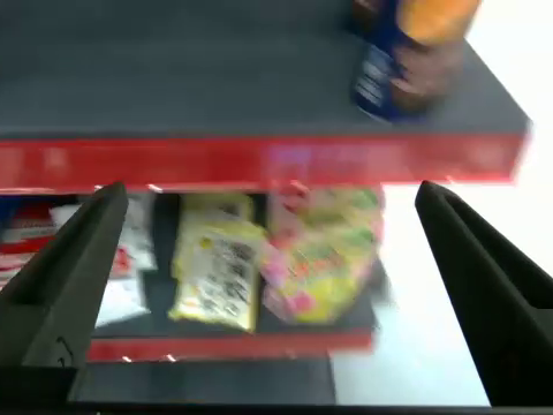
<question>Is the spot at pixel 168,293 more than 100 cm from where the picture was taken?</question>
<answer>no</answer>
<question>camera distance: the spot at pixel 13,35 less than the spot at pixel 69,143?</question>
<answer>no</answer>
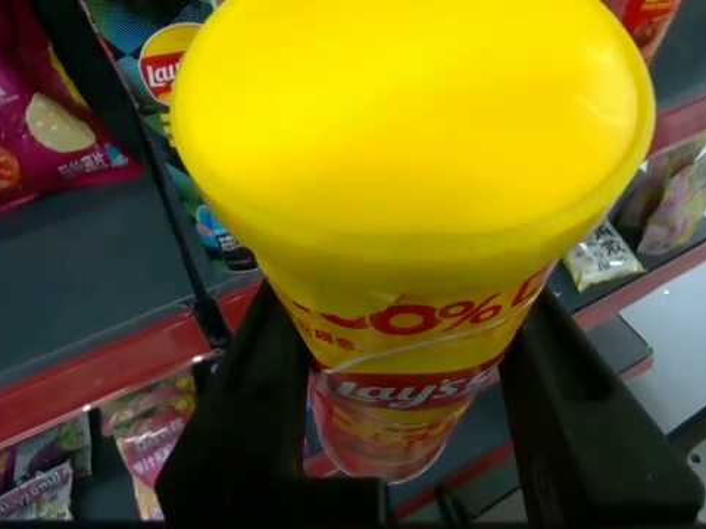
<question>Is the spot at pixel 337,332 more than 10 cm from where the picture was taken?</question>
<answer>no</answer>
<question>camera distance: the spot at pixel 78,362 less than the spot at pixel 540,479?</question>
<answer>no</answer>
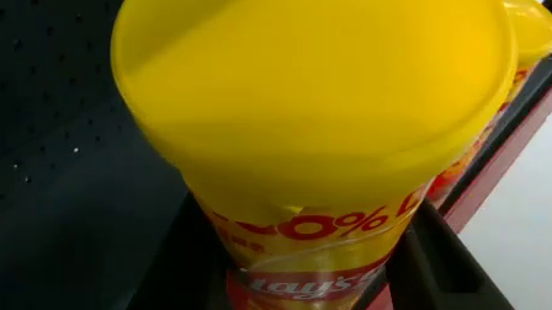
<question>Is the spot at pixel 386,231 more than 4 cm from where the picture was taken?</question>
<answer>yes</answer>
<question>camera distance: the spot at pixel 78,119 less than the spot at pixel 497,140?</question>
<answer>yes</answer>
